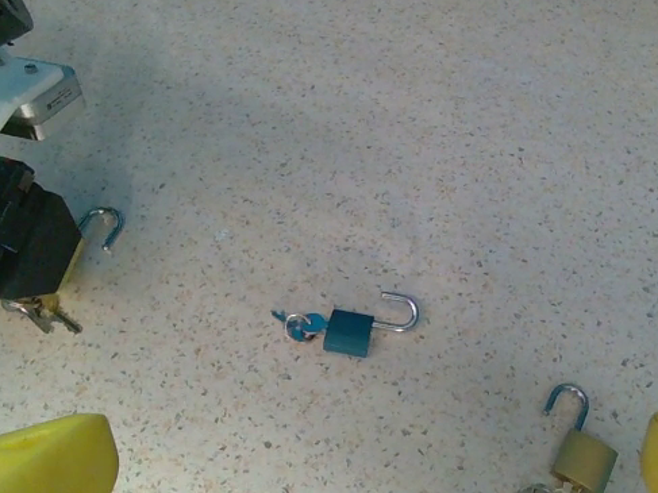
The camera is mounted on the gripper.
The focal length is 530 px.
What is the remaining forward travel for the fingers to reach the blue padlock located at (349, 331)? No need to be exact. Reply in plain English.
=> The axial distance from the jaws to the blue padlock located at (349, 331) is 7 inches.
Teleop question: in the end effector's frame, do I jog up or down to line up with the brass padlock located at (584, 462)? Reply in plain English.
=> To aim directly at the brass padlock located at (584, 462), the end effector must shift, in its own frame, down.
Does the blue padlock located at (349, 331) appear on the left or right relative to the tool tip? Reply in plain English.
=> The lateral correction needed for the blue padlock located at (349, 331) is to the left.
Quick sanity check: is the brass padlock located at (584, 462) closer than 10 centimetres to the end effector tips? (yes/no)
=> No
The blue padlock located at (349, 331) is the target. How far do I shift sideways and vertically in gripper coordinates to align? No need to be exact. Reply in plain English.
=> The alignment correction needed for the blue padlock located at (349, 331) in gripper coordinates is 1 inch to the left and 4 inches down.
